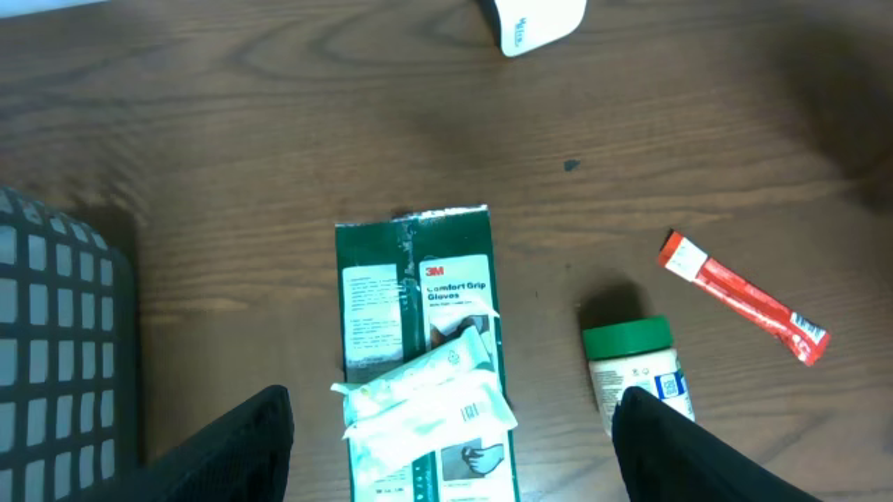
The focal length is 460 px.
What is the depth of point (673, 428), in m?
0.074
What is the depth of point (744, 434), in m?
0.375
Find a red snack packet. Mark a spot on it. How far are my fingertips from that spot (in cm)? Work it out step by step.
Where the fingertips would meet: at (445, 411), depth ≈ 9.5 cm
Red snack packet: at (684, 258), depth ≈ 40.1 cm
Ahead = object depth - fingertip depth = 40.1 - 9.5 = 30.6 cm
Right of the fingertips ≈ 20.9 cm
Down from the fingertips ≈ -2.7 cm
Distance = √(ahead² + right² + down²) = √(30.6² + 20.9² + (-2.7)²) = 37.2 cm
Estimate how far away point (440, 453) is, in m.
0.363
